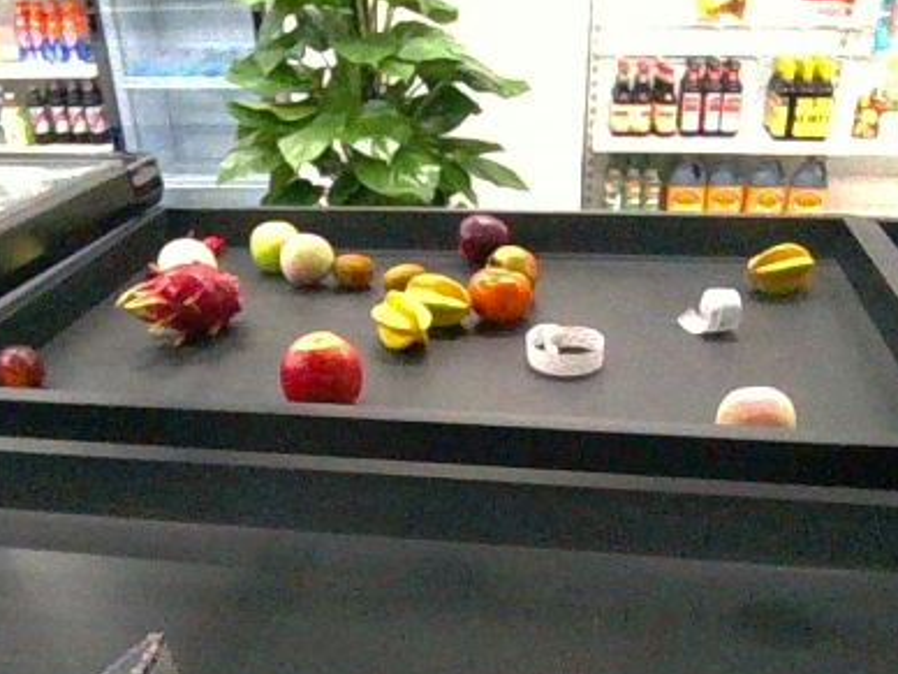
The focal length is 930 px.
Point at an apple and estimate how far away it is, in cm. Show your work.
Position in the image: (318, 364)
Opposite edges: (281, 367), (362, 367)
Apparent size = 362 - 281 = 81 px
Actual size: about 9.2 cm
Distance = focal length * actual size / apparent size = 930 * 9.2 / 81 = 105.6 cm
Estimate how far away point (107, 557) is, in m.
0.83
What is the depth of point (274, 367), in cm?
117.5
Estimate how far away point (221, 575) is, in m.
0.80
